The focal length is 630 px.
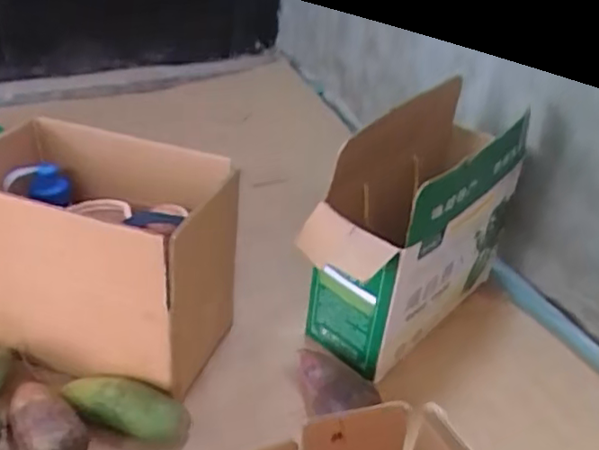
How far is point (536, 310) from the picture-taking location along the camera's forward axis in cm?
108.2

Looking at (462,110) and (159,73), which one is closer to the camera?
(462,110)

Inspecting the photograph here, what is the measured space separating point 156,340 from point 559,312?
0.706 meters

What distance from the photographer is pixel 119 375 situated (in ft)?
2.772

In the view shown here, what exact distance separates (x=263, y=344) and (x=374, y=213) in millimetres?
282

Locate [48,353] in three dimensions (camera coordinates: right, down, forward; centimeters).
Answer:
(-35.1, 17.9, 87.6)

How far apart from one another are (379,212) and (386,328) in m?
0.250

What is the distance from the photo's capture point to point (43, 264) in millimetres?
765

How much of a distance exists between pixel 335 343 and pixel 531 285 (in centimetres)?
42.9

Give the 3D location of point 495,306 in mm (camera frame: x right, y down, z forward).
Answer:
(335, 139, 1076)

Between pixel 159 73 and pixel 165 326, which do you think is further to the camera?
pixel 159 73

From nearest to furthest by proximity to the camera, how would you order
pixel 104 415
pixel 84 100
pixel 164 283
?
pixel 164 283
pixel 104 415
pixel 84 100

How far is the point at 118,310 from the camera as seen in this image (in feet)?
2.541

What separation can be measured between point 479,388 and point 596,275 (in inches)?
10.69

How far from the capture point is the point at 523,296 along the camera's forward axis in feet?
3.657

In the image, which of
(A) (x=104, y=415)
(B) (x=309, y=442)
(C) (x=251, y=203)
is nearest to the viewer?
(B) (x=309, y=442)

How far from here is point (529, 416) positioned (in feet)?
3.056

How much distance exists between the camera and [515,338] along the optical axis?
1.018 metres

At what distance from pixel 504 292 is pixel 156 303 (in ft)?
2.084

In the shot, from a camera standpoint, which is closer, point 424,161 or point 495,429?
point 495,429

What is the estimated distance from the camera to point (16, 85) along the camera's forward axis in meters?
1.646

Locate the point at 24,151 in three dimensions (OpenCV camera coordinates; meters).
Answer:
(-0.420, -0.112, 0.960)

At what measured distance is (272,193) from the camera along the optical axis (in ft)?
4.338
